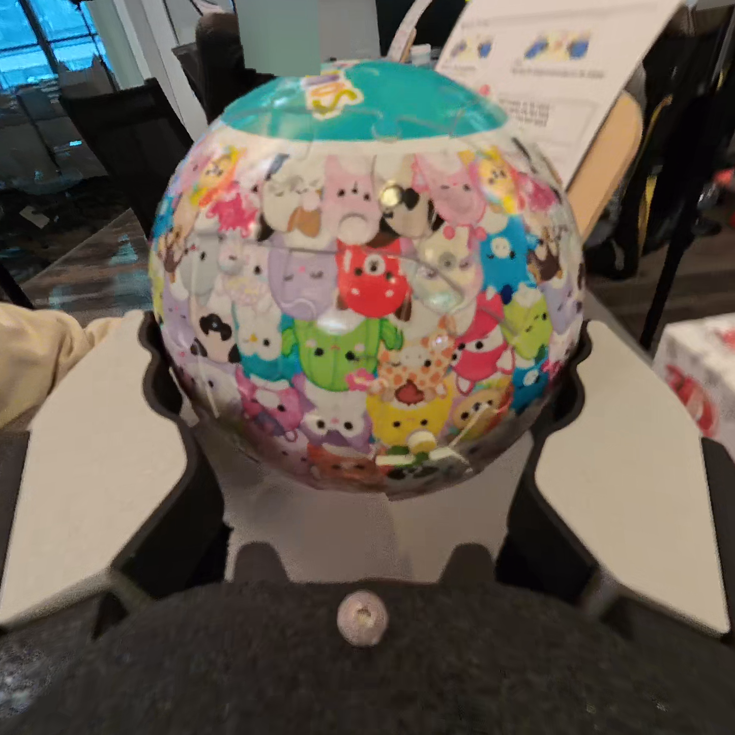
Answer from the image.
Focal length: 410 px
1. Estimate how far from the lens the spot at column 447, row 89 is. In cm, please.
8.7
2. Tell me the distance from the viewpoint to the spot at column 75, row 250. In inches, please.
124.7
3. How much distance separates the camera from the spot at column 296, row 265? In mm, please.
76
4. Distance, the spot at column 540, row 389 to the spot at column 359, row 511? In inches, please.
13.8
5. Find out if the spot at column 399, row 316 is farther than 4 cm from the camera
yes
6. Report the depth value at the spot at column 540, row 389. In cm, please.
9.6
